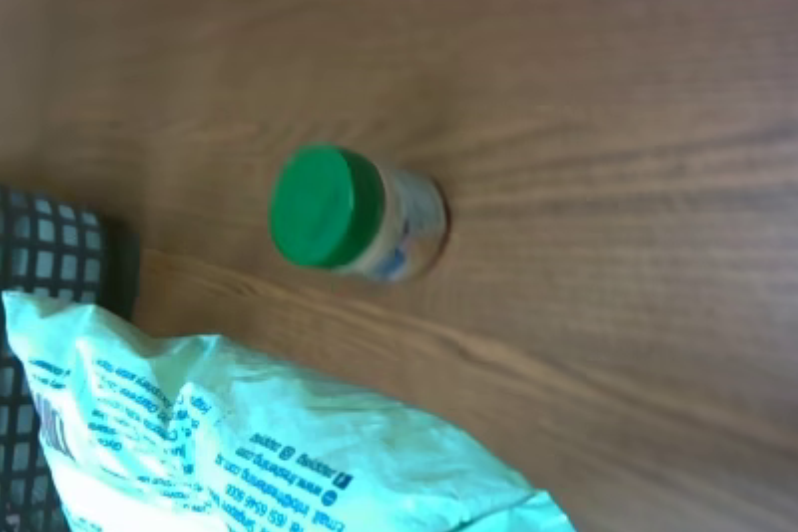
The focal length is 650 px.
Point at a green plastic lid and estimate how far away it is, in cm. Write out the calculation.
Location: (328, 190)
Edges: (317, 266), (337, 148)
Size in the image = sqrt((337 - 317)**2 + (266 - 148)**2) = 120 px
Real size ~ 6.1 cm
Distance = focal length * real size / size in the image = 650 * 6.1 / 120 = 33.0 cm
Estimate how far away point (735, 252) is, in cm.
27.4
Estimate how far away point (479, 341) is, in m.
0.36
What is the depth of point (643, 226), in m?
0.30
